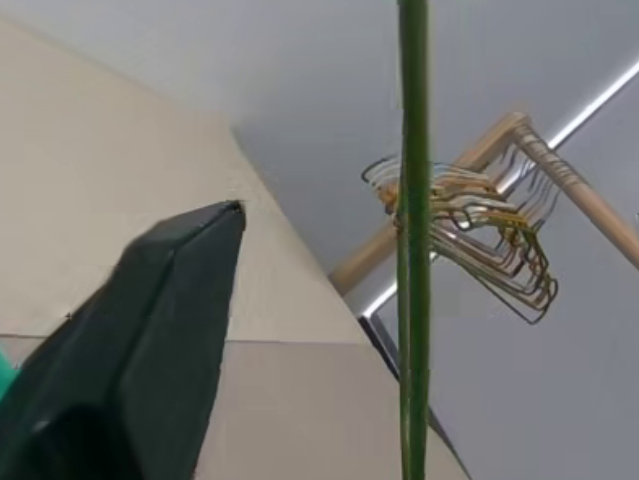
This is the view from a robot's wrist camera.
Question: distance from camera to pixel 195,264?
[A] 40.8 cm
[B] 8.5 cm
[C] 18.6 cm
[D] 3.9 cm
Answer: [B]

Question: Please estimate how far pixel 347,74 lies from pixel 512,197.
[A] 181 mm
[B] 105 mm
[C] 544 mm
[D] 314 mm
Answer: [D]

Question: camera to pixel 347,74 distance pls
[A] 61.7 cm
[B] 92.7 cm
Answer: [B]

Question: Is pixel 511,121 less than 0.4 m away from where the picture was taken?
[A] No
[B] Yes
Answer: [A]

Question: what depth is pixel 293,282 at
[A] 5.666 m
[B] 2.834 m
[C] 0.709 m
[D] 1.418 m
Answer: [C]

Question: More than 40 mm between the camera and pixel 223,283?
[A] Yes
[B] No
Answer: [A]

